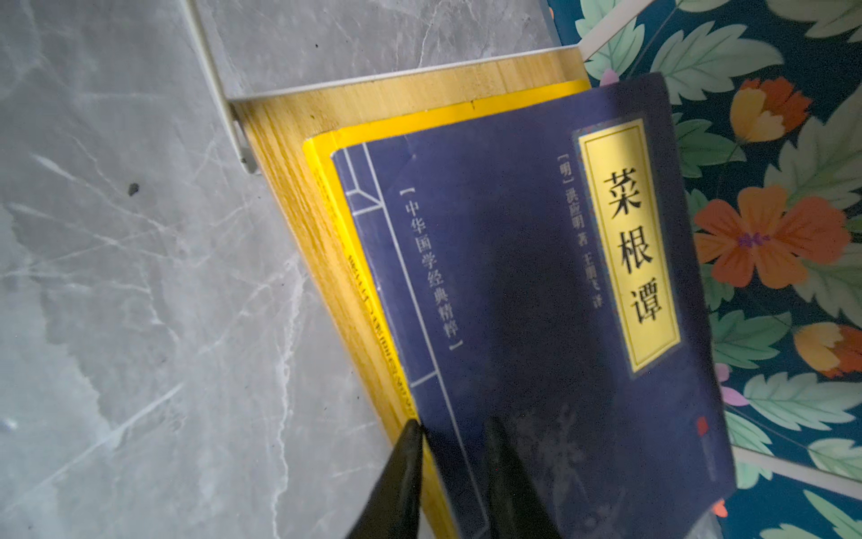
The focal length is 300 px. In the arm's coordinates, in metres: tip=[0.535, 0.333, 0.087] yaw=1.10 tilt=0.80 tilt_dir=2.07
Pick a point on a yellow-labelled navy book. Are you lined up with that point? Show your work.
Yellow-labelled navy book: pixel (507, 206)
Spot straight below the gripper: (447, 433)
Offset right in the picture ≈ 0.016 m
Offset up in the picture ≈ 0.068 m
Picture right, in the arm's axes = (cos(yaw), sin(yaw)) = (cos(1.10), sin(1.10)) = (0.454, 0.891)
Picture up, in the arm's axes = (-sin(yaw), cos(yaw)) = (-0.891, 0.454)
Move = offset right × picture right + offset up × picture up = 0.016 × (0.454, 0.891) + 0.068 × (-0.891, 0.454) = (-0.053, 0.045) m
Target = tip + move = (0.535, 0.333) + (-0.053, 0.045) = (0.482, 0.378) m
Distance to move = √((-0.053)² + 0.045²) = 0.070 m
Lined up (within 0.02 m)? 0.070 ≥ 0.02, so no
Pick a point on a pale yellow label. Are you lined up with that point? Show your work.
Pale yellow label: pixel (615, 152)
Spot straight below the gripper: (447, 433)
Offset right in the picture ≈ 0.061 m
Offset up in the picture ≈ 0.093 m
Picture right, in the arm's axes = (cos(yaw), sin(yaw)) = (cos(1.10), sin(1.10)) = (0.454, 0.891)
Picture up, in the arm's axes = (-sin(yaw), cos(yaw)) = (-0.891, 0.454)
Move = offset right × picture right + offset up × picture up = 0.061 × (0.454, 0.891) + 0.093 × (-0.891, 0.454) = (-0.055, 0.097) m
Target = tip + move = (0.535, 0.333) + (-0.055, 0.097) = (0.480, 0.430) m
Distance to move = √((-0.055)² + 0.097²) = 0.112 m
Lined up (within 0.02 m)? 0.112 ≥ 0.02, so no
